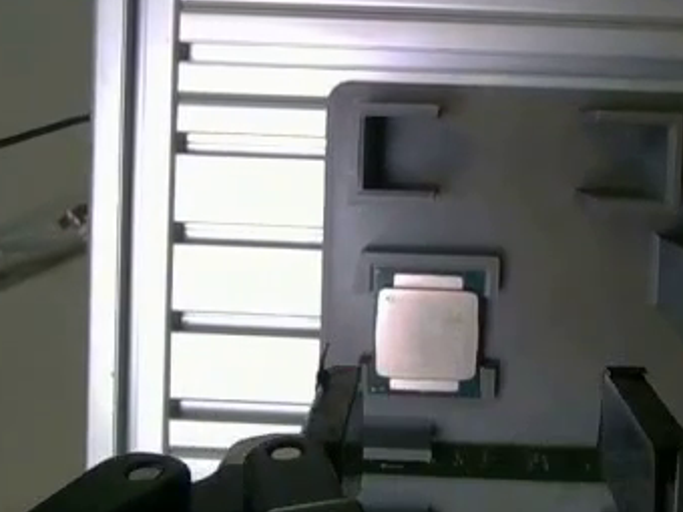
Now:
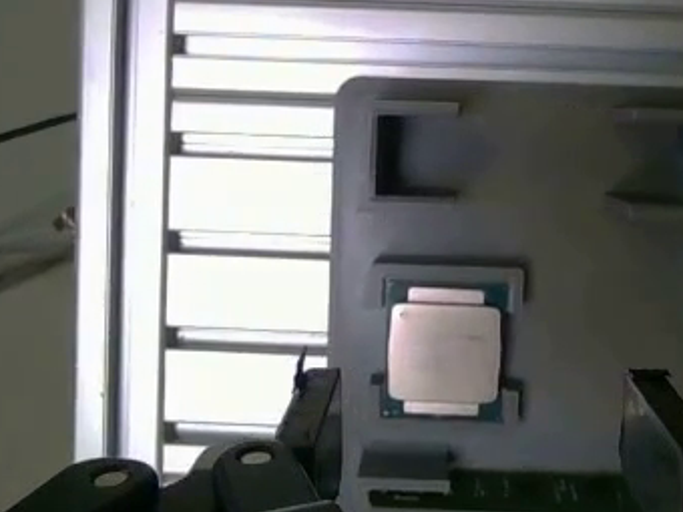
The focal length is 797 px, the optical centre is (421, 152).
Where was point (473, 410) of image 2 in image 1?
[453, 386]
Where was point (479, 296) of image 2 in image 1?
[458, 281]
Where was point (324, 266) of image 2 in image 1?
[317, 255]
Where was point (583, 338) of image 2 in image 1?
[555, 321]
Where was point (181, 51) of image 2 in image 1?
[186, 57]
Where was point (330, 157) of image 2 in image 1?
[323, 155]
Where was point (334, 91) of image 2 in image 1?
[326, 94]
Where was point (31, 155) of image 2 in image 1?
[37, 158]
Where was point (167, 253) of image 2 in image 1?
[173, 244]
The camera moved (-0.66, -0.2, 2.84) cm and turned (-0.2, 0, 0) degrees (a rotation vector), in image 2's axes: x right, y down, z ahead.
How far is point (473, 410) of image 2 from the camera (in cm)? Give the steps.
Match in image 1: (453, 386)
Lens distortion: small
With the camera's turn undone = (453, 386) rotated by (0.2, 0, 0) degrees = (453, 383)
Parallax in y = 383 - 410 = -27 px
Pixels from centre = 383 - 152 = 231 px
Depth = (focal length · move down - pixels from centre · move ahead) / parallax = (797 · (-0.2) - 231 · 2.84) / (-27) = (-159.4 - 656.04) / (-27) = -815.44 / (-27) = 30.2 cm
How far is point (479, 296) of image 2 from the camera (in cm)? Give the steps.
Match in image 1: (458, 281)
Lens distortion: small
With the camera's turn undone = (458, 281) rotated by (0.2, 0, 0) degrees = (458, 278)
Parallax in x = 458 - 479 = -21 px
Pixels from centre = 458 - 421 = 37 px
Depth = (focal length · move right - pixels from centre · move ahead) / parallax = (797 · (-0.66) - 37 · 2.84) / (-21) = (-526.02 - 105.08) / (-21) = -631.1 / (-21) = 30.1 cm
